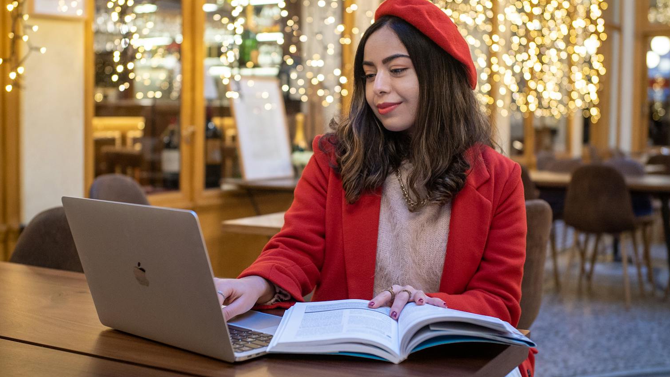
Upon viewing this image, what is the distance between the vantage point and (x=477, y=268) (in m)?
1.59

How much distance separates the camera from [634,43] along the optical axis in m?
12.8

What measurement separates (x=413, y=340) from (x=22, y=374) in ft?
1.82

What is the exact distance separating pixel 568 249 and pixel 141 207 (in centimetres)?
689

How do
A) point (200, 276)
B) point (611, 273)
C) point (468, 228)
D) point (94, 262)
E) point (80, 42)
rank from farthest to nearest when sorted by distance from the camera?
point (611, 273)
point (80, 42)
point (468, 228)
point (94, 262)
point (200, 276)

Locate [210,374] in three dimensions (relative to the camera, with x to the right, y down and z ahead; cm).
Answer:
(-17, 26, 106)

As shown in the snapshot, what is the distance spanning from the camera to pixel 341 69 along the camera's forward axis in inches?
237

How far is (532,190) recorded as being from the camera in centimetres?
452

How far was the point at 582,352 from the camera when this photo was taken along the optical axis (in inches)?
156

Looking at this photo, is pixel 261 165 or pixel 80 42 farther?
pixel 261 165

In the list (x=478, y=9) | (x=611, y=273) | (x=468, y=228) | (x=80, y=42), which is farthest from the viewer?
(x=478, y=9)

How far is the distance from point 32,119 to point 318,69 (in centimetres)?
271

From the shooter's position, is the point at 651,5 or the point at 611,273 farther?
the point at 651,5

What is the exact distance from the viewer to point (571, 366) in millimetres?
3707

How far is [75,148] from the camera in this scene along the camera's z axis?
3.77m

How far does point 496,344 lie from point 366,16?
526cm

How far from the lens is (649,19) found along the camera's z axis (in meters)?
12.7

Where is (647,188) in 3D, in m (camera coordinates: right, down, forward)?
(2.07, 0.00, 5.11)

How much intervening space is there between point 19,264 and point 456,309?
4.09ft

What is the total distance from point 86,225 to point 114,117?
2997 mm

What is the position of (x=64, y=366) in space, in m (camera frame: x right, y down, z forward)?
(-0.39, 0.26, 1.11)

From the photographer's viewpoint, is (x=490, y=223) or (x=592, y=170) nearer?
(x=490, y=223)

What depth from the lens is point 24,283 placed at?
5.58 feet
